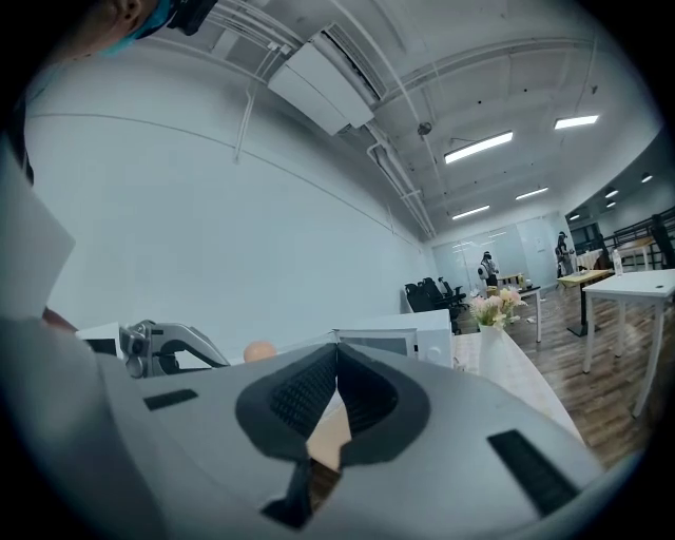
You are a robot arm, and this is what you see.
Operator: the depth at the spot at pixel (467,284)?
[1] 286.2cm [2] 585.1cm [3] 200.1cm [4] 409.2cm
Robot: [4]
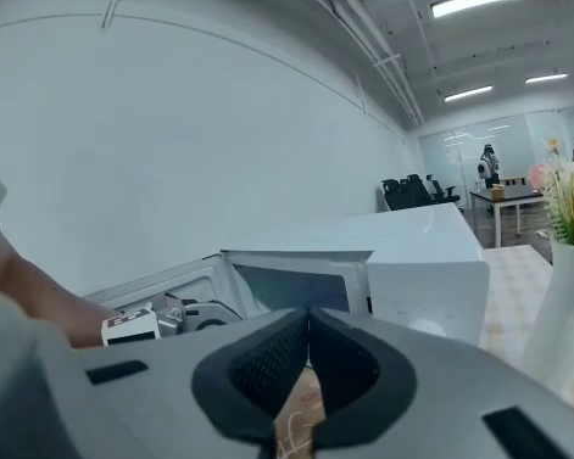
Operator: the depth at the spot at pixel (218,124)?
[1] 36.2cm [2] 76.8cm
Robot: [2]
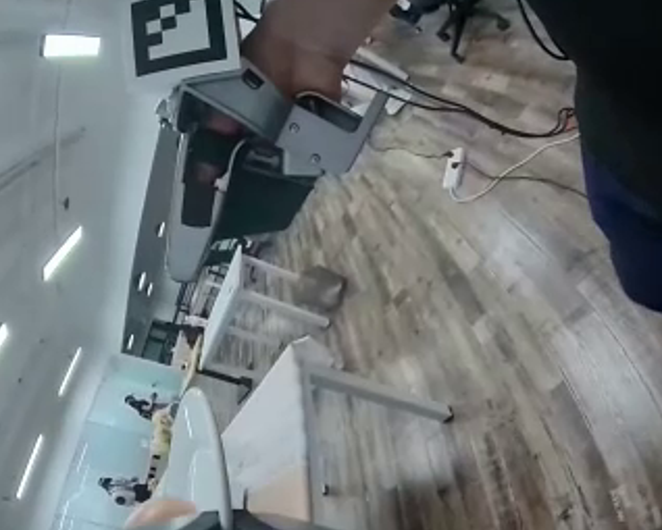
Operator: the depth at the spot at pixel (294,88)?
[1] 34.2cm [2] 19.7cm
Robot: [2]
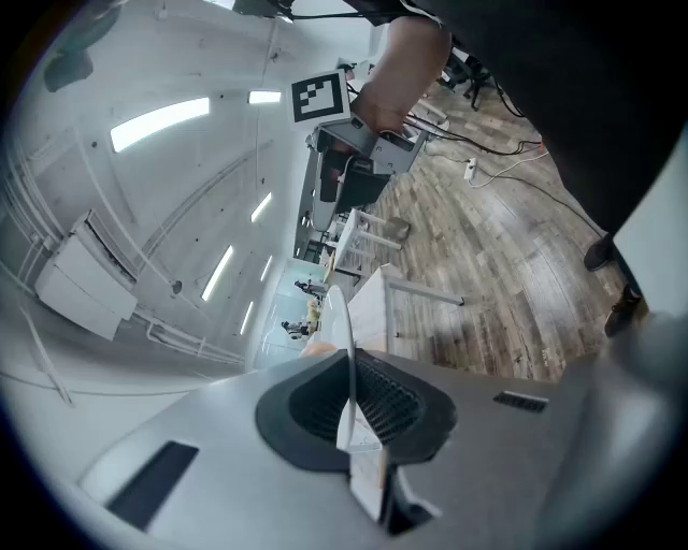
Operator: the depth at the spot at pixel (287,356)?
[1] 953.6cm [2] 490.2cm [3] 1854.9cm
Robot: [2]
